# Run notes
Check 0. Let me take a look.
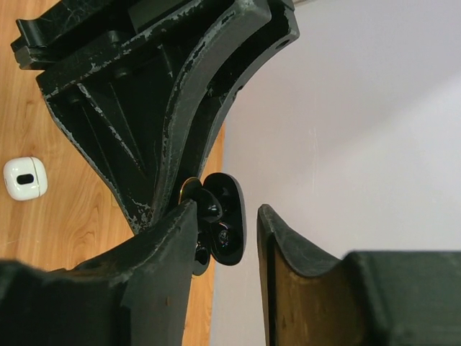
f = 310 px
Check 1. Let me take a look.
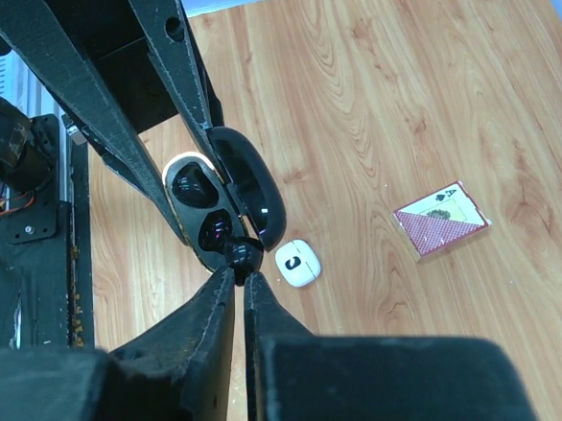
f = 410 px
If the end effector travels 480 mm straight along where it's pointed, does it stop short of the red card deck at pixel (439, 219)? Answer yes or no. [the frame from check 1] No
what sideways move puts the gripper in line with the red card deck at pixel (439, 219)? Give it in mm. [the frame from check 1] 223 mm right or so.
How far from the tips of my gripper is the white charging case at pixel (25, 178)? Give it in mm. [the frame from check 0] Around 349 mm, I'd say.
